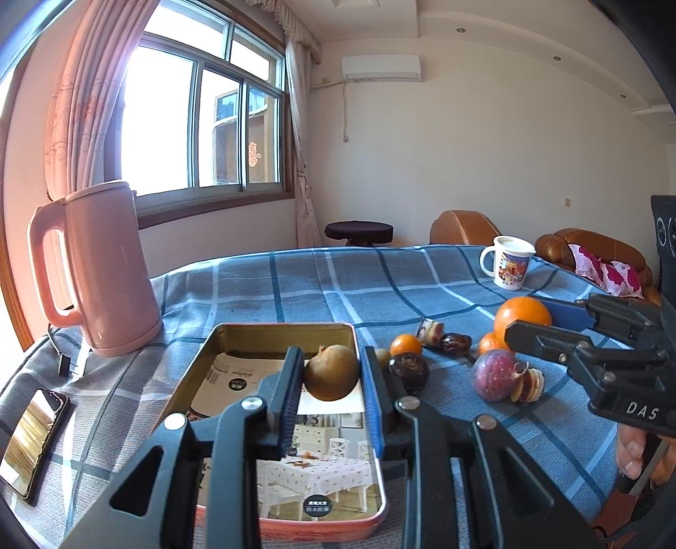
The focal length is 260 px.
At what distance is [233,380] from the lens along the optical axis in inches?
9.58

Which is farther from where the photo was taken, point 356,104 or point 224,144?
point 356,104

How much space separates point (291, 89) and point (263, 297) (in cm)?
233.4

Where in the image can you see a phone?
[32, 439]

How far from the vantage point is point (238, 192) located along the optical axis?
1.692m

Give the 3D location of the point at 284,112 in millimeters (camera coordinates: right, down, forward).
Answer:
(-429, -1662, 1996)

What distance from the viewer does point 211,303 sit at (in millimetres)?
390

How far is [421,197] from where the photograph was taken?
2.346 meters

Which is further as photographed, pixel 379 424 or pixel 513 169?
pixel 513 169

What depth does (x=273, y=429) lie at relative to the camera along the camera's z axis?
0.071 m

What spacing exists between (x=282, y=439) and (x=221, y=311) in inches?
13.60

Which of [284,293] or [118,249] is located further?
[284,293]

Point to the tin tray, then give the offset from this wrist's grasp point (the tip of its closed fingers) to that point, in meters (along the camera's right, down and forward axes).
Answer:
[211, 338], offset (-0.123, 0.017, 0.116)

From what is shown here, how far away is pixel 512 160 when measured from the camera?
1891 millimetres

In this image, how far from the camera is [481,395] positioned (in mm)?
200

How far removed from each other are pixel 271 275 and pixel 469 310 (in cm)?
34.3

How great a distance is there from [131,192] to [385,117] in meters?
2.578

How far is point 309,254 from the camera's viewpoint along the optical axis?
0.485 m

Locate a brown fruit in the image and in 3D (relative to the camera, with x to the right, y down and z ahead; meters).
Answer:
(332, 372), at (0.001, 0.035, 0.106)

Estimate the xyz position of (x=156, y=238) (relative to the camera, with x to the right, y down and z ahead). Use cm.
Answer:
(-82.6, -24.1, 101.0)
